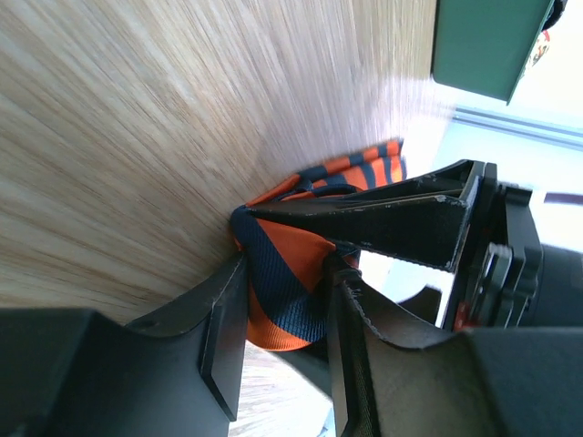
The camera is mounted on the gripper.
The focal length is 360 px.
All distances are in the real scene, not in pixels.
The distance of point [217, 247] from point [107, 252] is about 48 mm.
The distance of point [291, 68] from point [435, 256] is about 89 mm.
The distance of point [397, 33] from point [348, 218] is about 174 mm.
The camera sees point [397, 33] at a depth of 240 mm.
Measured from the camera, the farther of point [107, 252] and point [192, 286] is point [192, 286].
